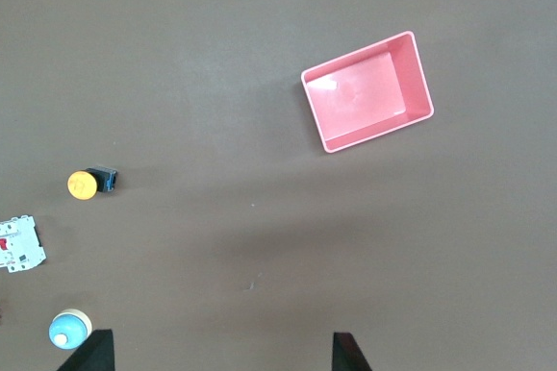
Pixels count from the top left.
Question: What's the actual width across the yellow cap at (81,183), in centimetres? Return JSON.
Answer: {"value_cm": 3.8}

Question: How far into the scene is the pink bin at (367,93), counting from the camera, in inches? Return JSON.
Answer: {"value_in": 20.8}

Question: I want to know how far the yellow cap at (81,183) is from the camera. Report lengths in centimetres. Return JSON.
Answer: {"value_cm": 49.4}

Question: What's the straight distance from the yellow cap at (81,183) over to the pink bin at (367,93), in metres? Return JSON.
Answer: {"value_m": 0.415}

